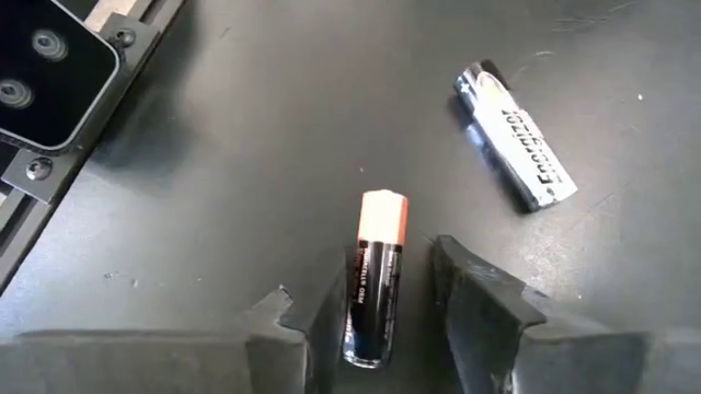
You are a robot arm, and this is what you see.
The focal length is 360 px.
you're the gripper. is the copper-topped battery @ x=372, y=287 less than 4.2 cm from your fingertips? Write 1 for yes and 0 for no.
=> 1
